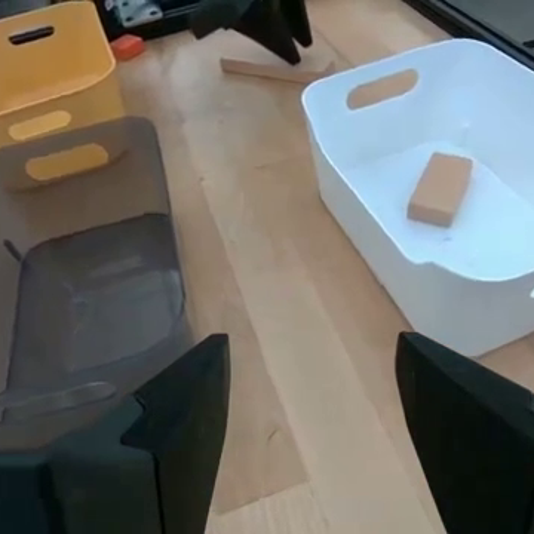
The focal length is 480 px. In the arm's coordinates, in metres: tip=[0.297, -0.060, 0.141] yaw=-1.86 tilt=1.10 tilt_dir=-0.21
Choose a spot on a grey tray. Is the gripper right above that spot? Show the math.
Grey tray: pixel (42, 195)
Where the gripper would land: (334, 524)
Error right in the image ≈ -0.184 m
Error up in the image ≈ 0.208 m
Image right, in the arm's axes = (cos(yaw), sin(yaw)) = (cos(-1.86), sin(-1.86)) = (-0.285, -0.958)
Image up, in the arm's axes = (-sin(yaw), cos(yaw)) = (0.958, -0.285)
Move = error right * image right + error up * image up = -0.184 * (-0.285, -0.958) + 0.208 * (0.958, -0.285) = (0.252, 0.117) m
Target = tip + move = (0.297, -0.060) + (0.252, 0.117) = (0.549, 0.057) m
Length of the move = sqrt(0.252^2 + 0.117^2) = 0.278 m
Lined up (within 0.02 m)? 0.278 >= 0.02, so no
